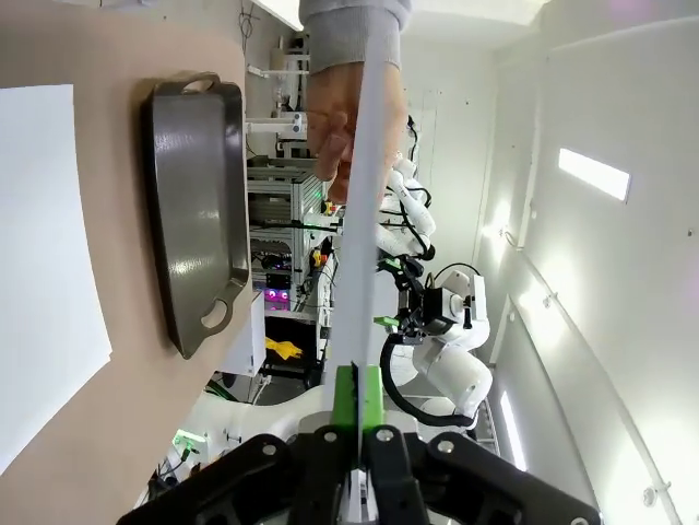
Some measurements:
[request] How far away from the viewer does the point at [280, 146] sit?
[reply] Roughly 3.93 metres.
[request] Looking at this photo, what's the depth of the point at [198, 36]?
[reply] Roughly 0.50 metres.
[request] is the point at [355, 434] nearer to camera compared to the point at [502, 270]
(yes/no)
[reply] Yes.
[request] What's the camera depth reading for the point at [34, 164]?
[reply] Roughly 0.26 metres.
